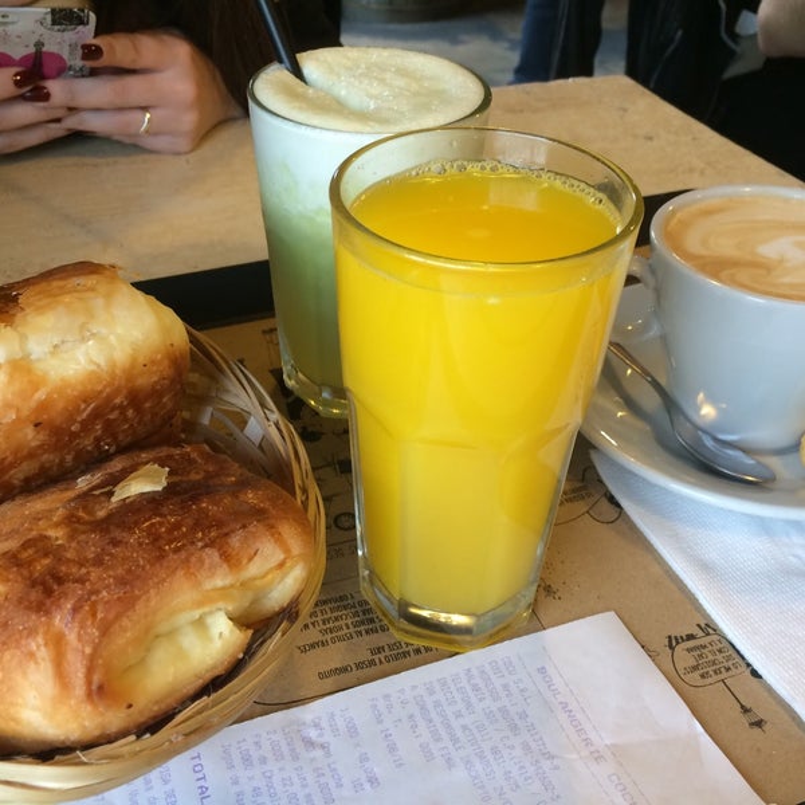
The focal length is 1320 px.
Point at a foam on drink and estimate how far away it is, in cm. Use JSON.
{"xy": [372, 90], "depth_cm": 44.6}
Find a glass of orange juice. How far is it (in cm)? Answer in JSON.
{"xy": [471, 361], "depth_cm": 35.5}
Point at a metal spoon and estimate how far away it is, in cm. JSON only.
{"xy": [698, 436], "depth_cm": 45.8}
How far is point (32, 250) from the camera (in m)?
0.573
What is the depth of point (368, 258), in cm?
35.5
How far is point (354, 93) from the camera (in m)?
0.446
